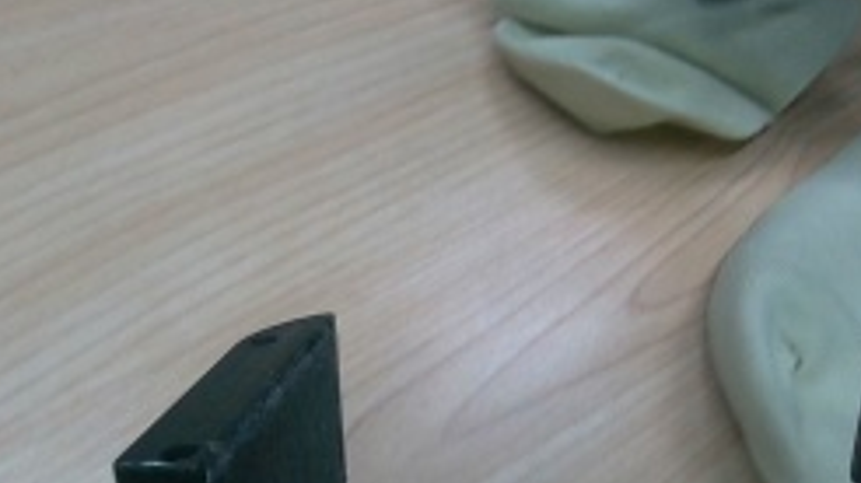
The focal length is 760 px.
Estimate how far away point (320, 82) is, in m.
0.189
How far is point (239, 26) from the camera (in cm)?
19.8
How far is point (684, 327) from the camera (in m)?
0.159
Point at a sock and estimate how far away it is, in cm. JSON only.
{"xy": [642, 54], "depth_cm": 19.2}
